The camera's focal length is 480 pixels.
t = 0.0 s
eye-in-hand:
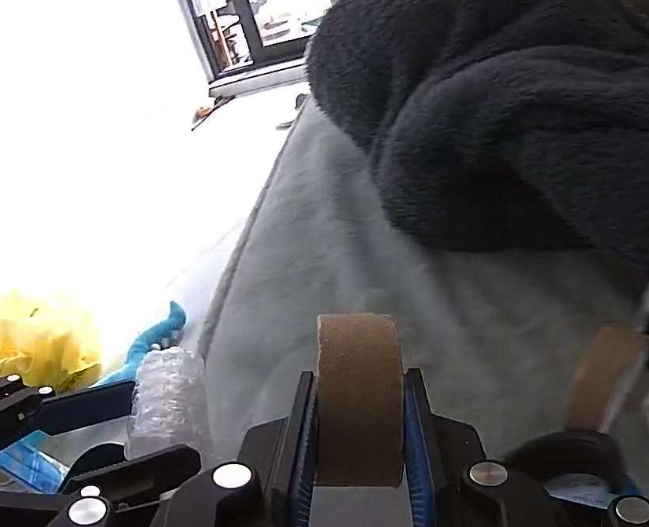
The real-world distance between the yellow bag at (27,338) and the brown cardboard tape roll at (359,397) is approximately 102.1 cm.
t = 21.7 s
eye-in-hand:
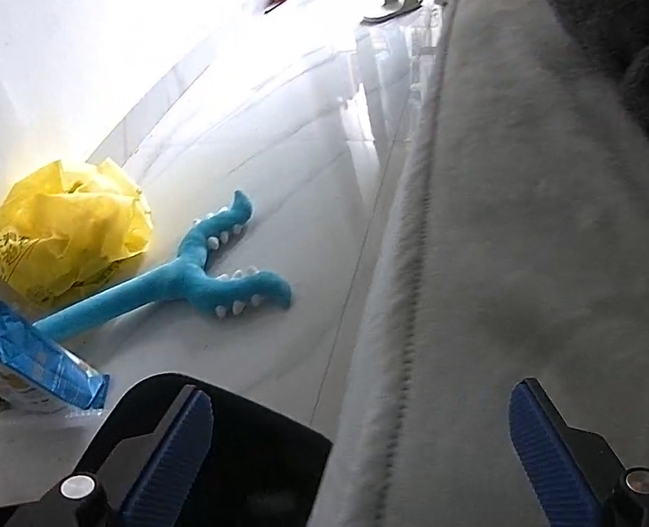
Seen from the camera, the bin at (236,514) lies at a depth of 54.0 cm.
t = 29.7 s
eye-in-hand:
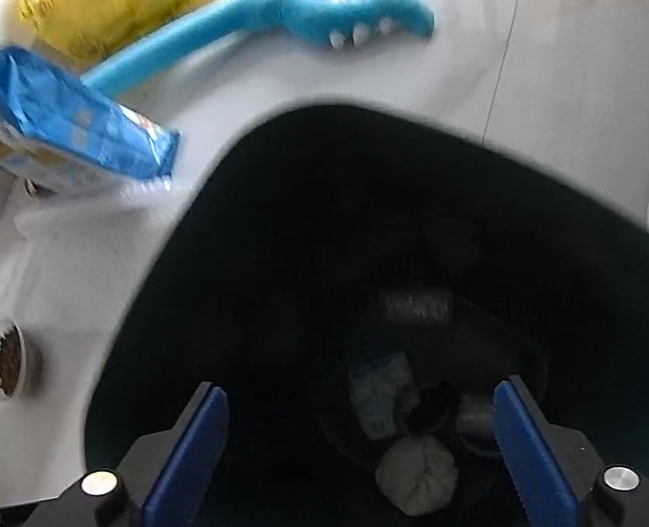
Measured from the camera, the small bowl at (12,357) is 57.6 cm away.
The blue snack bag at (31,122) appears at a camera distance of 36.8 cm.
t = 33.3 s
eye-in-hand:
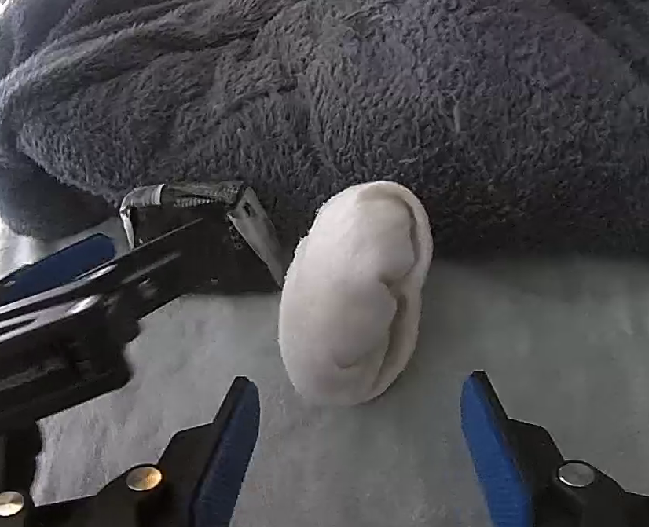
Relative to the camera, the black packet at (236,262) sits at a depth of 21.0 cm.
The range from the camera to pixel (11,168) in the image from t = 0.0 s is 108.2 cm.
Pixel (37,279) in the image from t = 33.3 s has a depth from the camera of 18.7 cm.
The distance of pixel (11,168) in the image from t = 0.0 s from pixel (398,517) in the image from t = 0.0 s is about 130.7 cm.
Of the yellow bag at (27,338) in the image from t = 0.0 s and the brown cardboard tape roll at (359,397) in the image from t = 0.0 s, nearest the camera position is the brown cardboard tape roll.
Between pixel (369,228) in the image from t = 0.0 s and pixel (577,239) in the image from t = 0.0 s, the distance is 14.4 cm.
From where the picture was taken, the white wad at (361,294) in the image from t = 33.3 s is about 13.5 cm away.
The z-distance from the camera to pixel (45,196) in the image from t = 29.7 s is 60.7 cm.
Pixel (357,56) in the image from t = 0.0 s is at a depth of 32.0 cm.
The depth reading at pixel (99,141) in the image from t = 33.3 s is 22.2 cm.
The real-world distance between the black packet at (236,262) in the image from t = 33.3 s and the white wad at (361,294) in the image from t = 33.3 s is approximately 9.0 cm.
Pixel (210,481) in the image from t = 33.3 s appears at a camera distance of 8.1 cm.
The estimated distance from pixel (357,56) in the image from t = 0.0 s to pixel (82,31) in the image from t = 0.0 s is 149.5 cm.
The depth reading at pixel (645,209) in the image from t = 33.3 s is 13.9 cm.
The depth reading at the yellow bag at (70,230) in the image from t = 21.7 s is 81.8 cm.
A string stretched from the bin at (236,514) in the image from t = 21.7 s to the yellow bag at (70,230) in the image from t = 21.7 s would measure 59.0 cm.
